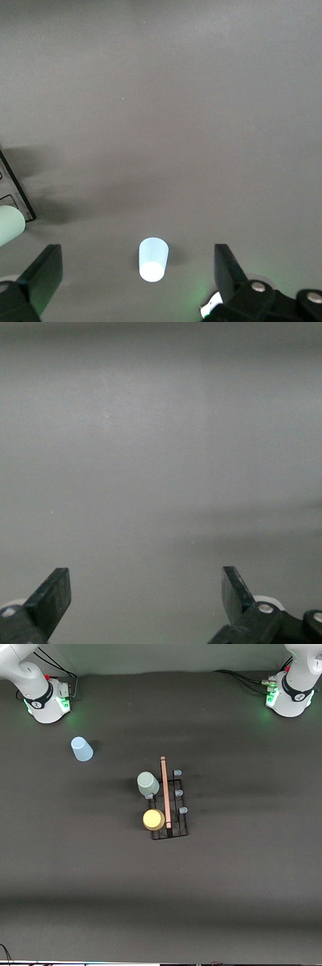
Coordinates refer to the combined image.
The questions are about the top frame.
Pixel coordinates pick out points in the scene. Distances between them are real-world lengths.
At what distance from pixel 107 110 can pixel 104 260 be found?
403 millimetres

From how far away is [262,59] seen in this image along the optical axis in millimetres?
520

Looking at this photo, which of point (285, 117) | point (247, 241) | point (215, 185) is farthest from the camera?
point (247, 241)

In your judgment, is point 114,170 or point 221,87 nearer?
point 221,87

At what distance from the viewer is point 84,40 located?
511 millimetres

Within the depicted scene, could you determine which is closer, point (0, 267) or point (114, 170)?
point (114, 170)

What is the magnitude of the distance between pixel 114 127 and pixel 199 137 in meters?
0.188

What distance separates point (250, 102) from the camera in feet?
1.799

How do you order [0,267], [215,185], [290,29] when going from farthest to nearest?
[0,267]
[215,185]
[290,29]

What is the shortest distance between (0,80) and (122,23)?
288 mm

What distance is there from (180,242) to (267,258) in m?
0.232

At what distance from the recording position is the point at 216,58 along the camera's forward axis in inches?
20.48

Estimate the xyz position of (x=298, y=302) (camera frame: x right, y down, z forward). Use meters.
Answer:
(0.053, 0.054, 0.100)

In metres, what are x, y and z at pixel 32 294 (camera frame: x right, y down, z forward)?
(-0.058, 0.060, 0.113)

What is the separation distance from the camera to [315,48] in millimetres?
512

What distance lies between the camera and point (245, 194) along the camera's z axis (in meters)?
0.619

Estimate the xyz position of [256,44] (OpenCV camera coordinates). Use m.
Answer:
(0.184, -0.227, 0.511)

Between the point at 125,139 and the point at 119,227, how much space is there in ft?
0.765

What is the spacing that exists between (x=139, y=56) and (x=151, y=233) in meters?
0.421

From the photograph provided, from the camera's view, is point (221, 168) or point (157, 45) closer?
point (157, 45)

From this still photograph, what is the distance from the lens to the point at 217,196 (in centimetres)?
62.2

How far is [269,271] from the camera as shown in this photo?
2.272 ft

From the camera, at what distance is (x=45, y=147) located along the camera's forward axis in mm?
587
